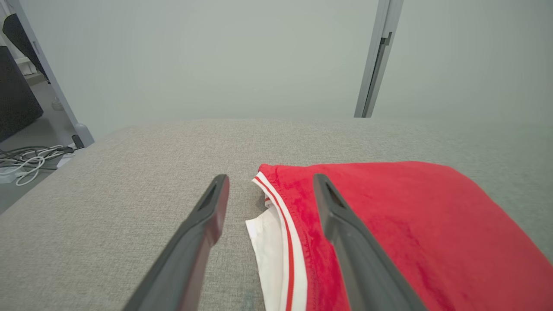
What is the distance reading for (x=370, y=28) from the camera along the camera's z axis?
58.5 centimetres

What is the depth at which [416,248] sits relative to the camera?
0.16 m

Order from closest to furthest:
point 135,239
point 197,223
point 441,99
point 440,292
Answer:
1. point 197,223
2. point 440,292
3. point 135,239
4. point 441,99

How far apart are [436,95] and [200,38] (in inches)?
30.34

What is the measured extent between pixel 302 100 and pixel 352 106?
0.565 feet

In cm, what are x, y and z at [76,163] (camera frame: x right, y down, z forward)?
(-31.5, -0.3, 32.2)

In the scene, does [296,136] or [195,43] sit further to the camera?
[195,43]

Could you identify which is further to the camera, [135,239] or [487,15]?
[487,15]

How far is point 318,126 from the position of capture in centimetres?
39.2

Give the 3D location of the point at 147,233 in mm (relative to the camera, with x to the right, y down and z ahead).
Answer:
(-124, 65, 200)

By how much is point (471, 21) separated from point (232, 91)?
2.376 ft

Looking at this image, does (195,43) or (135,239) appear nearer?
(135,239)

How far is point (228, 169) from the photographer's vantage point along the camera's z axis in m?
0.28

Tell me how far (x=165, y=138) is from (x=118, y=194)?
0.470ft

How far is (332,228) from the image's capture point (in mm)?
80

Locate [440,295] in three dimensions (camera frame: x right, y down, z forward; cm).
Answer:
(10.9, 8.7, 13.5)

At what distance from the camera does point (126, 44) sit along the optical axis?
613mm

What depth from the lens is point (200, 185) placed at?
25.2 centimetres

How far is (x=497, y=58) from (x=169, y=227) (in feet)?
3.17

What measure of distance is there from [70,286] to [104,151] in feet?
0.80

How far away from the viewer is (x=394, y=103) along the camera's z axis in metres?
0.71

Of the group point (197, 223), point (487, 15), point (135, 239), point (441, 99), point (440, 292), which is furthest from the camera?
point (441, 99)

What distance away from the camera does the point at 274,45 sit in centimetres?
61.2
